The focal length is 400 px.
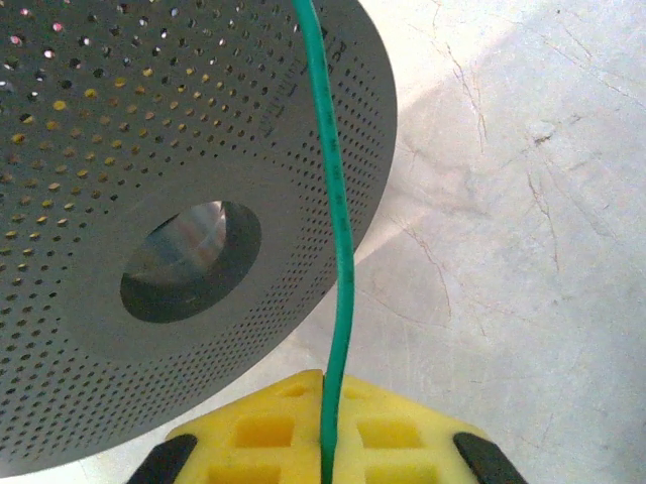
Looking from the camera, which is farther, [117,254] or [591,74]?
[591,74]

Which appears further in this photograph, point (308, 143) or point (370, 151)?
point (370, 151)

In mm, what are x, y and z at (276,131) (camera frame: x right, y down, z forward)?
(-12, -31, 110)

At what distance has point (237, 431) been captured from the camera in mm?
68

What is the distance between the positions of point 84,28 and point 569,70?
9.26 inches

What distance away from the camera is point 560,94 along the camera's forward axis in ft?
0.691

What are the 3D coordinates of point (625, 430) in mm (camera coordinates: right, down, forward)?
(126, 76, 161)

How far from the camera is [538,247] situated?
0.634ft

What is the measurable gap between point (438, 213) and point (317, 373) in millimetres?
152

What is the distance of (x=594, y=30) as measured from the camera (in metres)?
0.214

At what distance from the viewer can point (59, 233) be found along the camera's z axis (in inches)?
3.31

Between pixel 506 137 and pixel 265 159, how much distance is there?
0.159 metres

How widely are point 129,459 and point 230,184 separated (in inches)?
8.85

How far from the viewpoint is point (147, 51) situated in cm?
7.6

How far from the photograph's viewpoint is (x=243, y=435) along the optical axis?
0.231 ft

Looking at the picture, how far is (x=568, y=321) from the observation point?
17.9cm

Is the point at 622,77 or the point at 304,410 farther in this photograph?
the point at 622,77

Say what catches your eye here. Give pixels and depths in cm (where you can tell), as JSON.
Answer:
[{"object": "green cable", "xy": [340, 232]}, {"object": "spool", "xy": [183, 202], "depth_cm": 10.1}]
